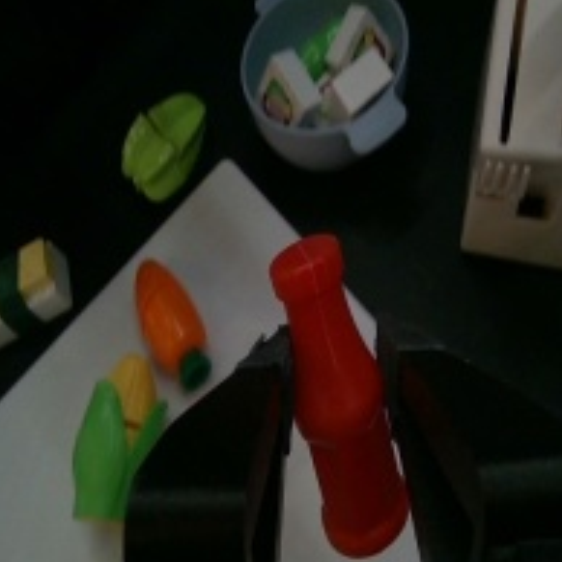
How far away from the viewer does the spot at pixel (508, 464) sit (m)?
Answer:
roughly 0.07 m
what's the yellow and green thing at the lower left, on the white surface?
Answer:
It's a toy ear of corn with green husks.
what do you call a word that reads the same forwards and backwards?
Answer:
It's called a palindrome.
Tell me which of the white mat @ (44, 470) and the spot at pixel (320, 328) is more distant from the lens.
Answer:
the white mat @ (44, 470)
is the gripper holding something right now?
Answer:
Yes, a red bottle-shaped object
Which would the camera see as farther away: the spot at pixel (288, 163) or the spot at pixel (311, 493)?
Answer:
the spot at pixel (288, 163)
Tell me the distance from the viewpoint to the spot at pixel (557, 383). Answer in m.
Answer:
roughly 0.24 m
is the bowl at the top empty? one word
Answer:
No
